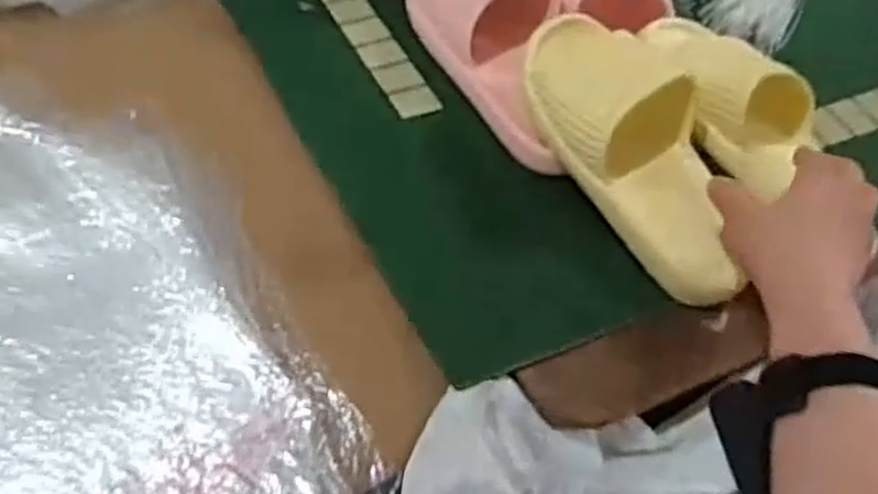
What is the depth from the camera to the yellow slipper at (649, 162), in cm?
65.5
